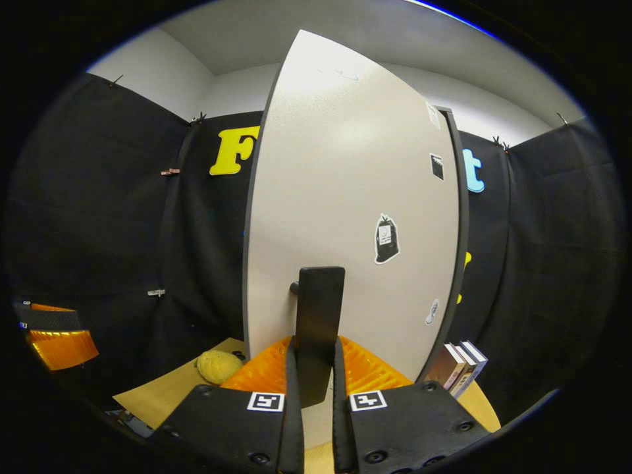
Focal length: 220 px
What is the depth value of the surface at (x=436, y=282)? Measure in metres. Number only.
0.286
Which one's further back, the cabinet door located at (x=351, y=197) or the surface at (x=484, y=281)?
surface at (x=484, y=281)
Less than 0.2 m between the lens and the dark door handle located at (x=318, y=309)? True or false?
true
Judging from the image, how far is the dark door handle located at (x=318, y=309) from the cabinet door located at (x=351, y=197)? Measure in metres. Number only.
0.109
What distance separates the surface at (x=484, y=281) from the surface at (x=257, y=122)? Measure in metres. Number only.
1.531
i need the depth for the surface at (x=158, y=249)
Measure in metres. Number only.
0.943
